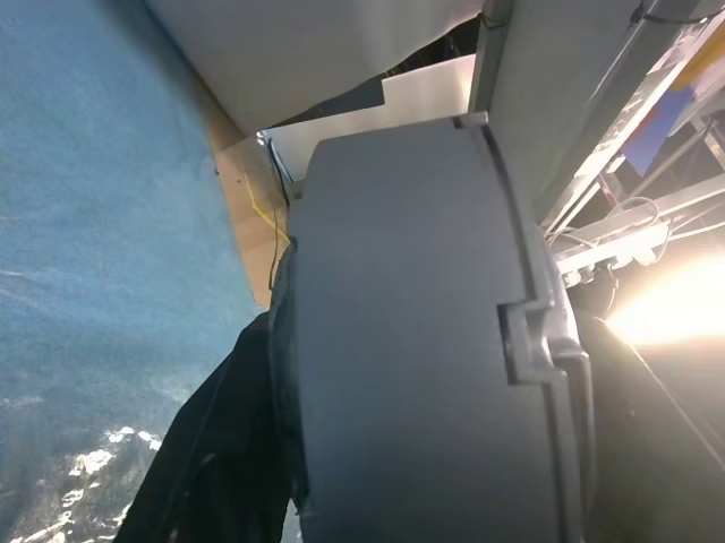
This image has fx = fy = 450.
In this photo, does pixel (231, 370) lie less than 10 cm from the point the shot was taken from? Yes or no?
Yes
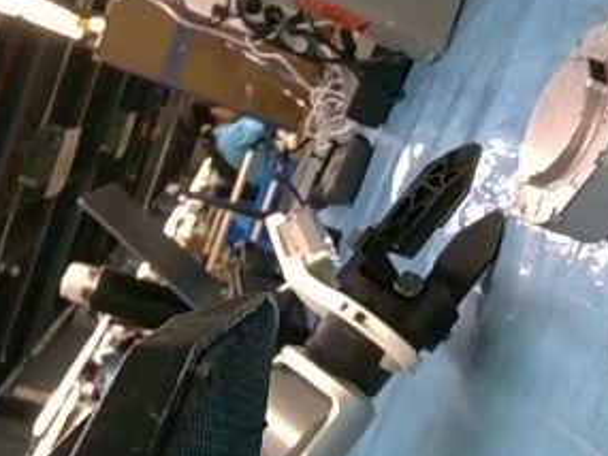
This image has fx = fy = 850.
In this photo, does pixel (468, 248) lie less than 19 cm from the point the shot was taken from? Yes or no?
No
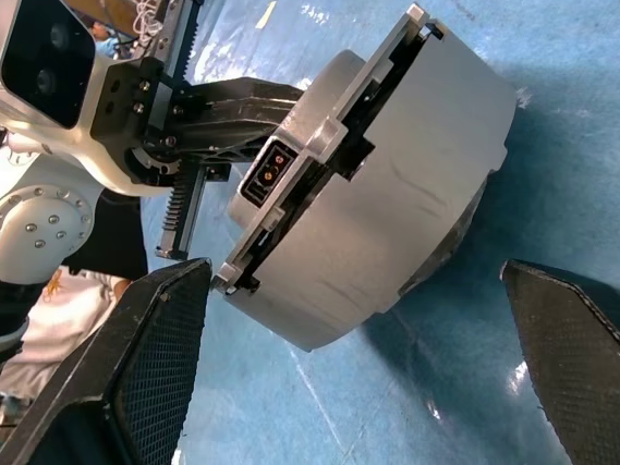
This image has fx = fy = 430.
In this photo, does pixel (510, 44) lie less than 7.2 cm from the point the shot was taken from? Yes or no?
No
